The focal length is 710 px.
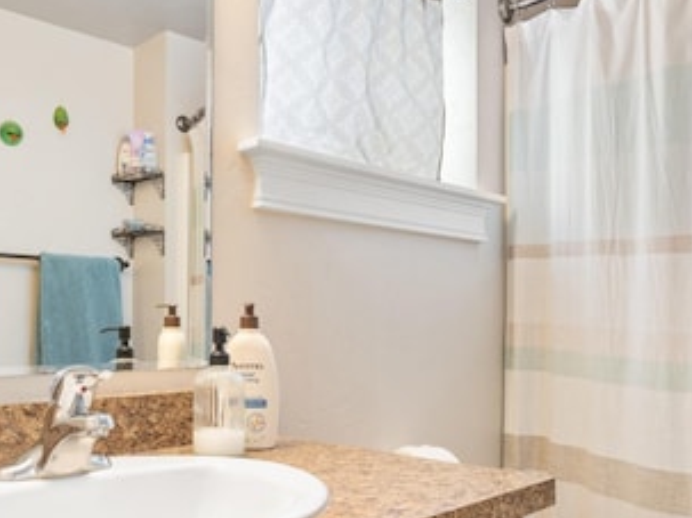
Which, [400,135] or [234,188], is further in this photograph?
[400,135]

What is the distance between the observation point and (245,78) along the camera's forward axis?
1.33m

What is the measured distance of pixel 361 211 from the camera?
1494 mm

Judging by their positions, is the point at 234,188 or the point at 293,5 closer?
the point at 234,188

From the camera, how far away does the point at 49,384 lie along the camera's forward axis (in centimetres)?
101

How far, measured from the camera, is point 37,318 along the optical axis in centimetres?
104

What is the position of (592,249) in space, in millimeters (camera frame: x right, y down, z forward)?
(582, -14, 1750)

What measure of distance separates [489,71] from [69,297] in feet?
4.25

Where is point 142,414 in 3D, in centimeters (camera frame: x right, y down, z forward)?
(-32, 24, 106)

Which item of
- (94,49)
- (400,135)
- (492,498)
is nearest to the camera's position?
(492,498)

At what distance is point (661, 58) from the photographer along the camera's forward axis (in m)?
1.67

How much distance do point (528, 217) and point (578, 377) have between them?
43cm

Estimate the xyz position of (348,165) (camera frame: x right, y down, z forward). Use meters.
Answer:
(0.00, -0.18, 1.44)

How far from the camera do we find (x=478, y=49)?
1.91m

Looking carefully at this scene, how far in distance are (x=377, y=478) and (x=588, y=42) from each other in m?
1.30

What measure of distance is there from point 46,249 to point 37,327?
12 cm

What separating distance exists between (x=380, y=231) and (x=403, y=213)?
7cm

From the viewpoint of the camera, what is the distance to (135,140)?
1.19 meters

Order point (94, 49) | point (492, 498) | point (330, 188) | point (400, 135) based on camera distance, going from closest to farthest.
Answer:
point (492, 498) < point (94, 49) < point (330, 188) < point (400, 135)

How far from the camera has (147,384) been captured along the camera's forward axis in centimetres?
114

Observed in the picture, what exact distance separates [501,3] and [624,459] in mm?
1207

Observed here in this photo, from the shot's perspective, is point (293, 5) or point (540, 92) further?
point (540, 92)

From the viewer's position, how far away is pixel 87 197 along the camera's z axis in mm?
1139
